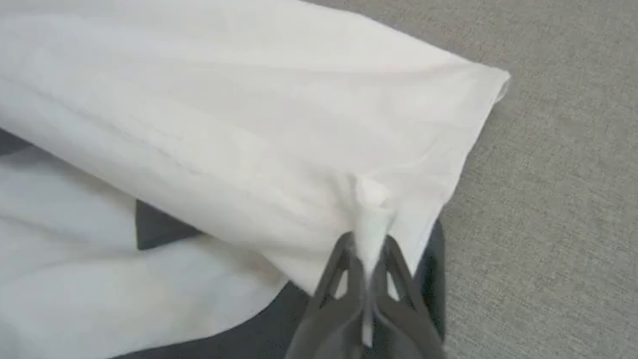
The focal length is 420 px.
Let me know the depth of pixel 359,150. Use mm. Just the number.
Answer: 169
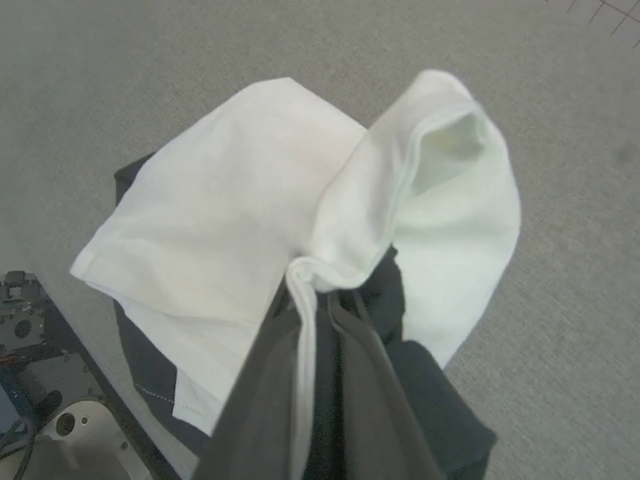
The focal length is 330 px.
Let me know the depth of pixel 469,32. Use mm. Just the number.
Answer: 279
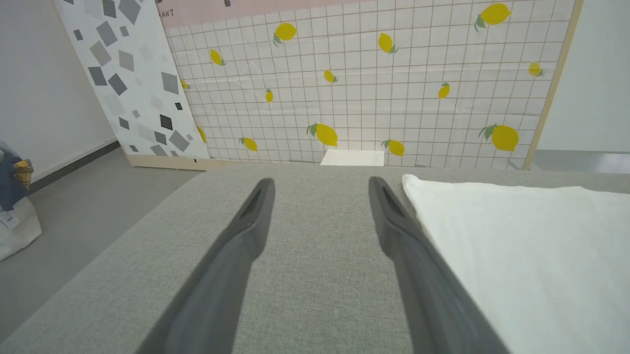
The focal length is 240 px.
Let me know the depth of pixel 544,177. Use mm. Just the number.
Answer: 325
